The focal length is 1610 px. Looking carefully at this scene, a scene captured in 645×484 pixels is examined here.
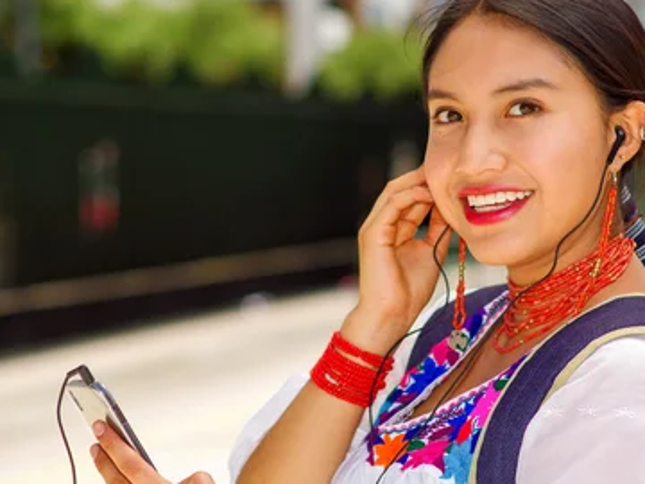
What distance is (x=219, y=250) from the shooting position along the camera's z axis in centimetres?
1700

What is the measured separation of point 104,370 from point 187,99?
16.4 feet

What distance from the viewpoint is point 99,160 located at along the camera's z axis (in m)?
14.3

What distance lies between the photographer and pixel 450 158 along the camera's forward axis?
7.18ft

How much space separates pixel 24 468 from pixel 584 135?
20.6 ft

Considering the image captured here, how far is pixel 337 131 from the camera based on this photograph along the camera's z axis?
20.0 metres

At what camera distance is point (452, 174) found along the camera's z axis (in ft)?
7.14

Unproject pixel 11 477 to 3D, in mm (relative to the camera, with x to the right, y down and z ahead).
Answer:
(-1477, 1120, 7676)

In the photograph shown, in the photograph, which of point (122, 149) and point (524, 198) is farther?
point (122, 149)

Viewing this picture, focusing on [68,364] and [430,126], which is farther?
[68,364]

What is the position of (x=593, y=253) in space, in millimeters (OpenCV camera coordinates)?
(361, 15, 2144)

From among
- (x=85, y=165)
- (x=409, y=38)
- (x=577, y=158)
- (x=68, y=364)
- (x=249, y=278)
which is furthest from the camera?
(x=249, y=278)

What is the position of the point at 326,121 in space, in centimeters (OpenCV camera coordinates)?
(5, -147, 1960)

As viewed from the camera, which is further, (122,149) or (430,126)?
(122,149)

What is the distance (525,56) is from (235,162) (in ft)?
49.8

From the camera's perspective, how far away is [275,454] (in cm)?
242

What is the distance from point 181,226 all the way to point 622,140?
14127mm

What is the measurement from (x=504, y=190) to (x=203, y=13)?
4961 cm

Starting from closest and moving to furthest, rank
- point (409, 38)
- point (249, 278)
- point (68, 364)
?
point (409, 38) < point (68, 364) < point (249, 278)

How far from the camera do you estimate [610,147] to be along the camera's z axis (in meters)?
2.13

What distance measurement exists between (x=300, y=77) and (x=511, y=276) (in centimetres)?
6127

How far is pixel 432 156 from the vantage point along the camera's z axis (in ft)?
7.32

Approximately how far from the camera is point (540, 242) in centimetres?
214
